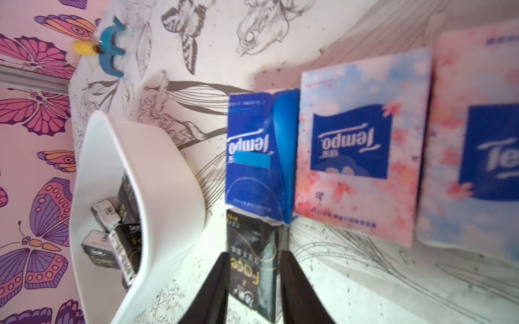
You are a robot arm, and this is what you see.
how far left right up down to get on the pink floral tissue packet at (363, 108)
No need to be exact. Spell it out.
right by forty-seven millimetres / up by seventy millimetres
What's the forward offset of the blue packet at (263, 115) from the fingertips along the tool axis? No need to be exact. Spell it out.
forty-five millimetres
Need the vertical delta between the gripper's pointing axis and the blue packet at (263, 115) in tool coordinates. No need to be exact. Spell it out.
up by sixty-one millimetres
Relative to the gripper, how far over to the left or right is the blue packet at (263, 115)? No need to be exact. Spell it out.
right by four millimetres
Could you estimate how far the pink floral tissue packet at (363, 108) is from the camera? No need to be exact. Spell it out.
eighty millimetres
